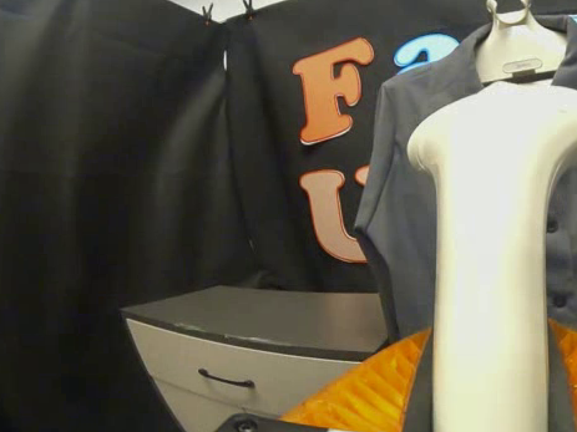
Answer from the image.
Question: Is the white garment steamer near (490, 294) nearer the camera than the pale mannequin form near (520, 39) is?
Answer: Yes

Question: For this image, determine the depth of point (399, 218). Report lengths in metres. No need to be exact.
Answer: Approximately 0.48 m

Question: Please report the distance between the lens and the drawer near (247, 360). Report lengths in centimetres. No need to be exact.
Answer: Approximately 61 cm

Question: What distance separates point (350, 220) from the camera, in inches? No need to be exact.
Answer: Approximately 47 in

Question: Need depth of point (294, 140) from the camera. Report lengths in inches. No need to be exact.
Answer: Approximately 51 in

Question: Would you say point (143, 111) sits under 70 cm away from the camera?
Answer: No

